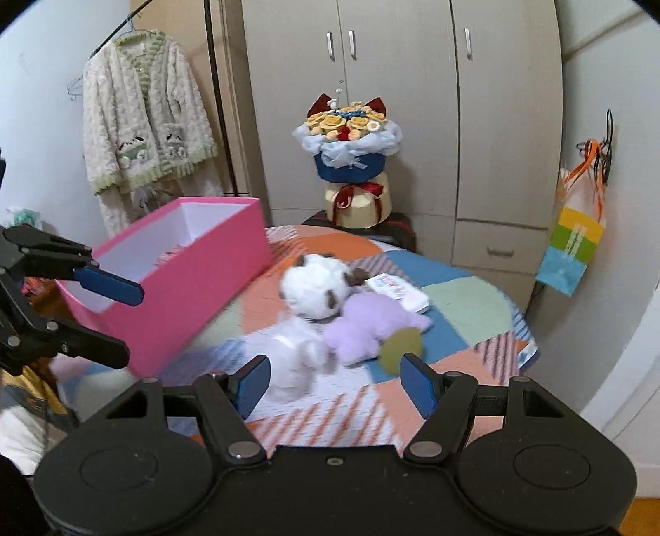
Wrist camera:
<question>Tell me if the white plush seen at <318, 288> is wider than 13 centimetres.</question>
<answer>No.</answer>
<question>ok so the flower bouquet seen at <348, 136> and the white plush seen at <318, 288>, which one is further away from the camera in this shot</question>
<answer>flower bouquet</answer>
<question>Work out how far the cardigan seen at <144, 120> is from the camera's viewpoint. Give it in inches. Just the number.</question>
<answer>33</answer>
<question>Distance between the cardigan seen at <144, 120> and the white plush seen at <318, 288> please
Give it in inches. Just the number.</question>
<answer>42</answer>
